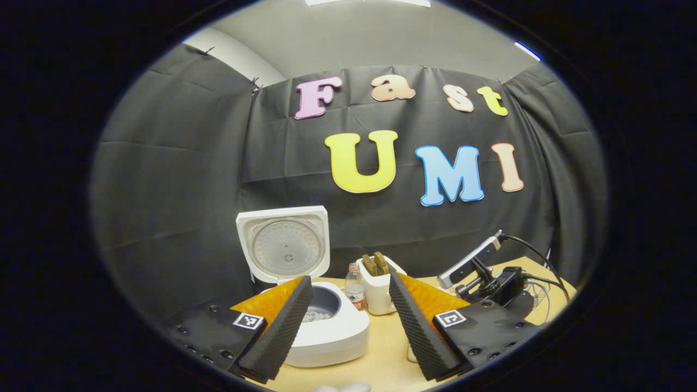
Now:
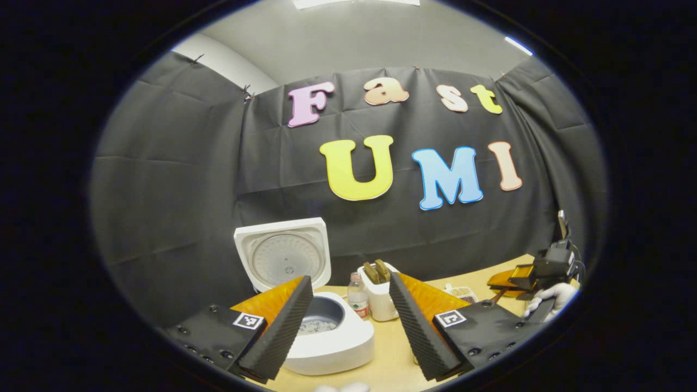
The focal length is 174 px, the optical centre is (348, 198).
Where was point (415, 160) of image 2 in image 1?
[419, 157]
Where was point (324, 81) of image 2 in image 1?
[332, 76]
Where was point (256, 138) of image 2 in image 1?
[262, 129]
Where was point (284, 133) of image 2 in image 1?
[290, 124]
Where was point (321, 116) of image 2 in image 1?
[327, 110]
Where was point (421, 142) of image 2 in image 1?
[425, 139]
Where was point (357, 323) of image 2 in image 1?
[353, 314]
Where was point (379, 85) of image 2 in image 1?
[386, 82]
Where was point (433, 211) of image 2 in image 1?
[433, 207]
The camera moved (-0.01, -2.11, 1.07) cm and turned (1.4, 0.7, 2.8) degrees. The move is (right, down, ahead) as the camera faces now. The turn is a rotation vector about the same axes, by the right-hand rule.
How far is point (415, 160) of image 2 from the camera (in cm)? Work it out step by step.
In image 1: (419, 157)
Lens distortion: too large to triangulate
Depth by eye ~ 77.1 cm
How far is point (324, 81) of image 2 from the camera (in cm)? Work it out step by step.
In image 1: (332, 76)
Lens distortion: too large to triangulate
Depth by eye ~ 88.9 cm
